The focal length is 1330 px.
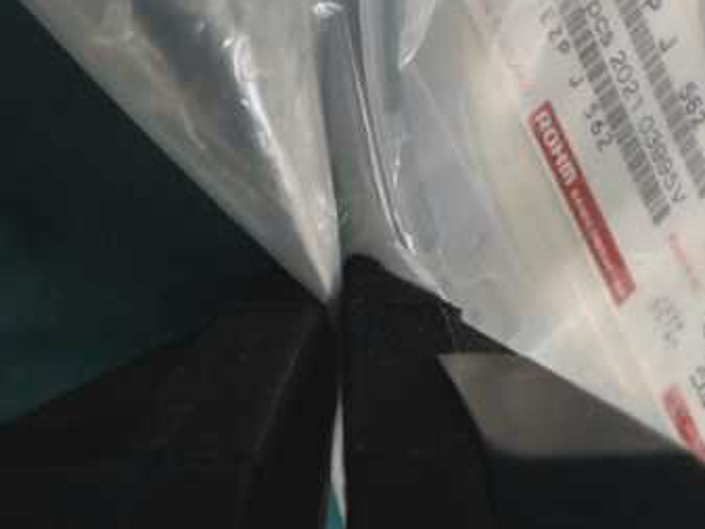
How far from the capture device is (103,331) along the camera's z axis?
0.539 feet

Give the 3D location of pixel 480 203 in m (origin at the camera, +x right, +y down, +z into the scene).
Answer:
(0.017, -0.008, 0.176)

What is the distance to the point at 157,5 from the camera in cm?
15.6

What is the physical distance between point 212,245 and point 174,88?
0.071 feet

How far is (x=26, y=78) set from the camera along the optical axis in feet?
0.522

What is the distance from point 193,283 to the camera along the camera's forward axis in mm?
169

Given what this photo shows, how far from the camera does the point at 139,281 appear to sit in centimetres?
16.6

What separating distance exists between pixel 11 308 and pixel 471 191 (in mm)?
63

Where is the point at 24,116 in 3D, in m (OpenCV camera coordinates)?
(-0.036, -0.016, 0.148)

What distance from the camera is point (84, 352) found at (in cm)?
16.0

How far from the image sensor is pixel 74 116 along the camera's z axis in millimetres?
161

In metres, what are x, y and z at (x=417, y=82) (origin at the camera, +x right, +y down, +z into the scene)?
(0.008, -0.023, 0.170)

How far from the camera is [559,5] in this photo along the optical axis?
177 millimetres

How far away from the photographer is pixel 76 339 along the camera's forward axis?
0.516 ft

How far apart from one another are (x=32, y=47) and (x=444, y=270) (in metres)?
0.059
